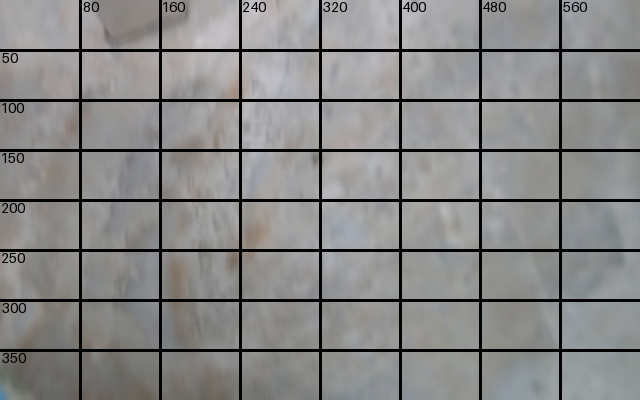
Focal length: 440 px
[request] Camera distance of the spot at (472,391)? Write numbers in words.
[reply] eleven centimetres
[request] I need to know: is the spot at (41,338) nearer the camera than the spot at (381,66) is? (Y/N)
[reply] Y
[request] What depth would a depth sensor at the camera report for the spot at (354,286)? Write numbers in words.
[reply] eleven centimetres
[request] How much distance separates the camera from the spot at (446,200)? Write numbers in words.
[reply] eleven centimetres
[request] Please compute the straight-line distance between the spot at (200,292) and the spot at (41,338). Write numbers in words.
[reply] four centimetres
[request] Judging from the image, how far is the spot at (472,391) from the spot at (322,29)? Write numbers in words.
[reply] eight centimetres
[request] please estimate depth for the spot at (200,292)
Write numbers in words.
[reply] ten centimetres
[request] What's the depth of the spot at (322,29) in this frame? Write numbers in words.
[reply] eleven centimetres
